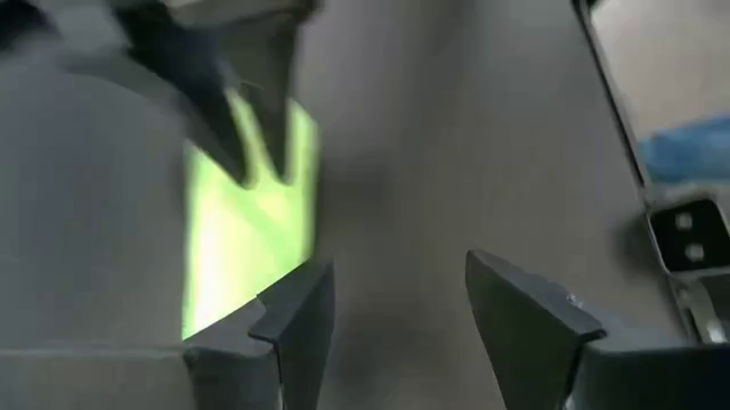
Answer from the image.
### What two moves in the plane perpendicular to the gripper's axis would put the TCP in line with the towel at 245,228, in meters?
Left 0.078 meters and down 0.024 meters.

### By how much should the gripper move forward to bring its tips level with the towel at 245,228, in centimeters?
About 9.0 centimeters.

